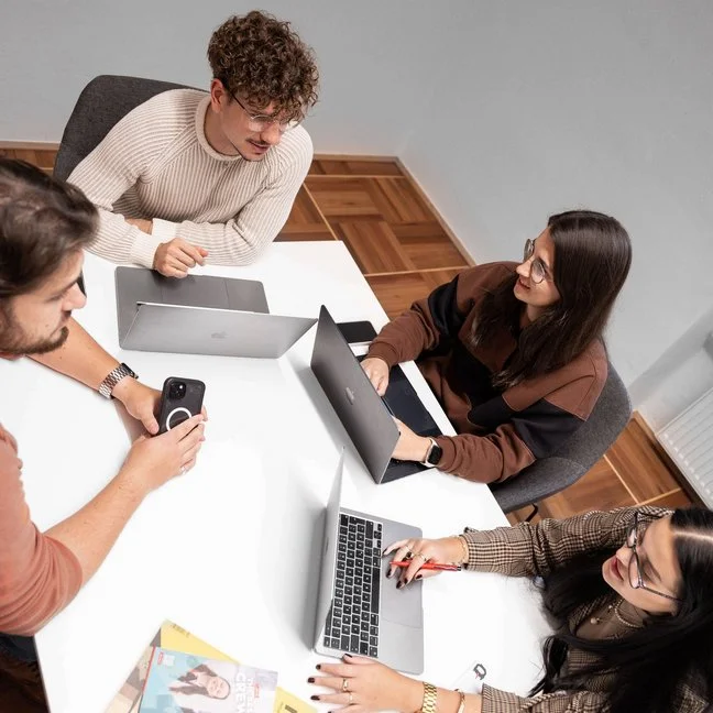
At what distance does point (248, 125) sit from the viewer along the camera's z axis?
148cm

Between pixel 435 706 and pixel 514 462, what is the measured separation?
23.2 inches

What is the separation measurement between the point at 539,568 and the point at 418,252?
221 centimetres

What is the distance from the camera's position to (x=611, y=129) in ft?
8.77

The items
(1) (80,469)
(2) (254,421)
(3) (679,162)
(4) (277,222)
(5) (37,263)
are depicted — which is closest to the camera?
(5) (37,263)

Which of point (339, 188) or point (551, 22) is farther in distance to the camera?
point (339, 188)

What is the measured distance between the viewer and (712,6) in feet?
7.54

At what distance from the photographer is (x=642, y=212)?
2621mm

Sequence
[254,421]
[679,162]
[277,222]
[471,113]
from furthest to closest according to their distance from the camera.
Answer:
[471,113] → [679,162] → [277,222] → [254,421]

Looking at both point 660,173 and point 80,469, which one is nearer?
point 80,469

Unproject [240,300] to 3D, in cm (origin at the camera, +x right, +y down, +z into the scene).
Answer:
(-28, -13, 158)

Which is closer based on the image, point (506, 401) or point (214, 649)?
point (214, 649)

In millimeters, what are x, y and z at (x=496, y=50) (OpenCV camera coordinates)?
(669, -1461, 3121)

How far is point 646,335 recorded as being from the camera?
2699 mm

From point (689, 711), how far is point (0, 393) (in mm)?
1342

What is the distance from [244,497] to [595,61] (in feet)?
7.87

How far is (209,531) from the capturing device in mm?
1161

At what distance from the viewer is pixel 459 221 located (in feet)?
11.5

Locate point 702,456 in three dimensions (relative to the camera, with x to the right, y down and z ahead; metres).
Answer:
(1.40, 0.40, 2.65)

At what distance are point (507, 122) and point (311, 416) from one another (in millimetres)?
2248

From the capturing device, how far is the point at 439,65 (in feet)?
11.1

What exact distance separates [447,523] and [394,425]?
295mm

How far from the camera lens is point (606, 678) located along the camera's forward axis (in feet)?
3.93
